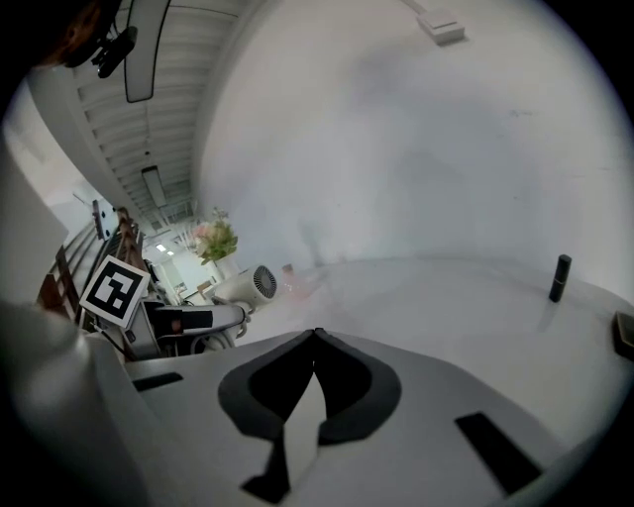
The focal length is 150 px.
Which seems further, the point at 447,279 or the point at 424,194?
the point at 424,194

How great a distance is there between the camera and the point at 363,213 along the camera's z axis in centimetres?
46.4

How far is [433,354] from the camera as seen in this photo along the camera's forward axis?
5.80 inches

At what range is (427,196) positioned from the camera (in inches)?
12.45

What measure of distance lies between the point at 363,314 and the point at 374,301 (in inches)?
1.71

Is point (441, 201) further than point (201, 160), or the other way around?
point (201, 160)

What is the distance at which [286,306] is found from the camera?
0.424 meters

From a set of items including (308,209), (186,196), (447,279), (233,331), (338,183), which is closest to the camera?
(233,331)

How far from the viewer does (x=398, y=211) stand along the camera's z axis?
1.260 feet

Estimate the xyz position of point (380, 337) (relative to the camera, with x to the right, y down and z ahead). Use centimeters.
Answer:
(10.6, 13.2, 21.5)

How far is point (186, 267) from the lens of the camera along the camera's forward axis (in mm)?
3099

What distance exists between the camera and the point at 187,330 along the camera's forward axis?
121 mm

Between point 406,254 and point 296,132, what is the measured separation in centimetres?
58.9

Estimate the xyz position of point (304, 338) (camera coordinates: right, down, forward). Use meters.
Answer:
(-0.008, 0.057, 0.096)

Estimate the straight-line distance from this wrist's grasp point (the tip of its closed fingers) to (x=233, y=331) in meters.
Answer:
0.132

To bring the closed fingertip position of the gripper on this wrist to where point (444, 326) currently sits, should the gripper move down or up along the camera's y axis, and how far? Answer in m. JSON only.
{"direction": "down", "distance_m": 0.055}

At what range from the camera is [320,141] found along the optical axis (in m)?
0.438

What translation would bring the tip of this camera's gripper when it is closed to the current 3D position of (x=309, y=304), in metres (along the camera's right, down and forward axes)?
(-0.009, 0.078, 0.285)

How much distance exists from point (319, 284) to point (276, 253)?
1.823ft

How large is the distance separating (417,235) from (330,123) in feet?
1.439

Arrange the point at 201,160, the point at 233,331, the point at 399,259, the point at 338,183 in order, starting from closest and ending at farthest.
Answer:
1. the point at 233,331
2. the point at 399,259
3. the point at 338,183
4. the point at 201,160

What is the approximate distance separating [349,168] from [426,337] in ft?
1.540

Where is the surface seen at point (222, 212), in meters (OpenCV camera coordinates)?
(-0.241, -0.113, 0.343)

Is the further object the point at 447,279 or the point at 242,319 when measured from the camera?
the point at 447,279

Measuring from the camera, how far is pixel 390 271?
0.384 meters

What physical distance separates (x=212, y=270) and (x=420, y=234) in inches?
167.00

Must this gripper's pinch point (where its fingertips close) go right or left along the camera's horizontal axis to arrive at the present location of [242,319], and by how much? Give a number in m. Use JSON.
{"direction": "left", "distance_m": 0.091}
